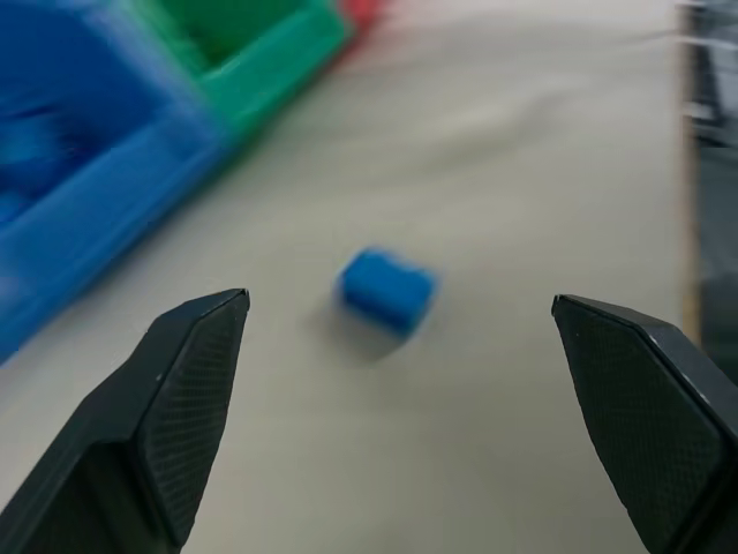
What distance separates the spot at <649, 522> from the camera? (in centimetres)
6.8
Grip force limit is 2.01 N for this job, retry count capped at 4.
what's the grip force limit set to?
The grip force limit is 2.01 N.
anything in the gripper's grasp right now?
No, the gripper isn't holding anything.
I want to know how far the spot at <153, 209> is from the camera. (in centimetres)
17.3
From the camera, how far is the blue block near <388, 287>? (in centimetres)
16.5
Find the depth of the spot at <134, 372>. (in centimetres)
6.3
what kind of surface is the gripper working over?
a pale, off-white tabletop
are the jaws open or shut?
open, fingers wide apart
